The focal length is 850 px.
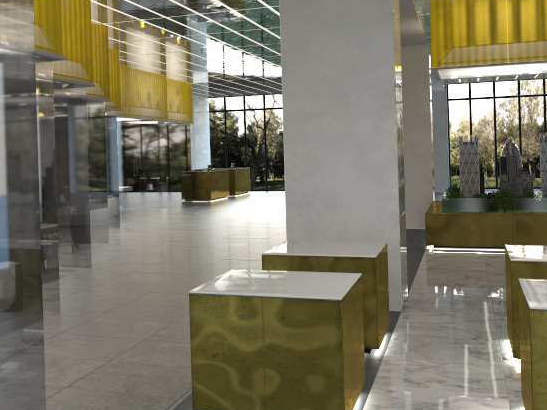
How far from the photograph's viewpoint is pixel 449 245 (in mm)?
21311

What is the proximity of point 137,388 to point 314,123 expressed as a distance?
19.6 ft

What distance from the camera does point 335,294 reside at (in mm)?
7562

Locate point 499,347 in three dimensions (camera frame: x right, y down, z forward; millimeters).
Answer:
(2518, 1648, 11116)

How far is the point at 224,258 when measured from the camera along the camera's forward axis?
64.4 ft

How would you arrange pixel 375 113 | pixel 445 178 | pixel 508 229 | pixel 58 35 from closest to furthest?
pixel 58 35 < pixel 375 113 < pixel 508 229 < pixel 445 178

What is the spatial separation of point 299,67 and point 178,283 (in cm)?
476

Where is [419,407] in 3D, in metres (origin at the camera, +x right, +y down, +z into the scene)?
(1.25, 1.83, 8.47)

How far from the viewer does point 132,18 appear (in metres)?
21.6

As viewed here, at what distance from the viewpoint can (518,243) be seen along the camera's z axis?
2104cm

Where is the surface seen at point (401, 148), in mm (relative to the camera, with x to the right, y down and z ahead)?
(1893, -890, 14158)

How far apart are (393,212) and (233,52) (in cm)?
1819

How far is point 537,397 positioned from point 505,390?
2.08m

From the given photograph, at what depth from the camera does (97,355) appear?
1006 cm

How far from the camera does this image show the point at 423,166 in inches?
1055

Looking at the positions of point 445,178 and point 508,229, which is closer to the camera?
point 508,229

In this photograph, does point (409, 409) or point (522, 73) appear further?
point (522, 73)

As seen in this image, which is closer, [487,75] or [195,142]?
[487,75]

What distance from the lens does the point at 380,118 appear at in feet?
43.5

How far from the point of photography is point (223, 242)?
23.2 meters

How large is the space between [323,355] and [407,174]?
1986 cm

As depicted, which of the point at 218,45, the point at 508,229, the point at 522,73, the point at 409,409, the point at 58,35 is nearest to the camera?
the point at 409,409

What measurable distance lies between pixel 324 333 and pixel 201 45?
2158 cm
